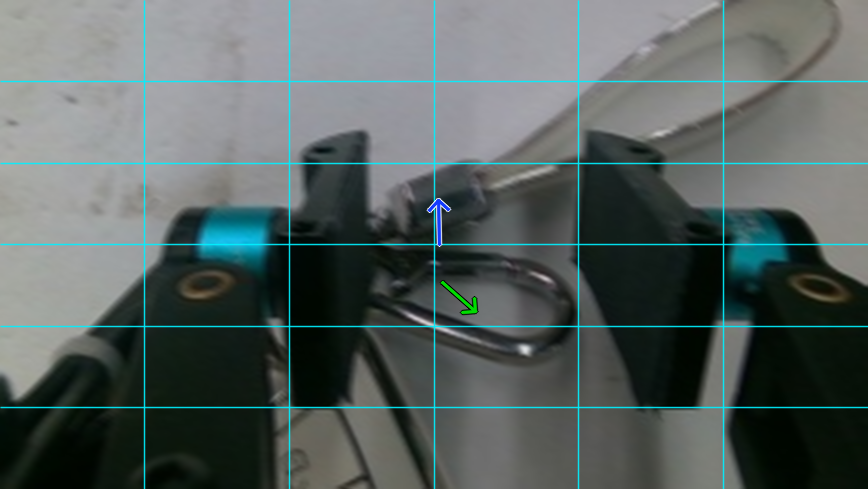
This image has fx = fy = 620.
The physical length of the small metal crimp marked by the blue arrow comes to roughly 1.8 cm.
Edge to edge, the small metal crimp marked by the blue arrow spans 1.1 cm.
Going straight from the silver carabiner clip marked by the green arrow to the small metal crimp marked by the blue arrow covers 2.2 cm.
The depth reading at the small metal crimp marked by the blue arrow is 11.9 cm.
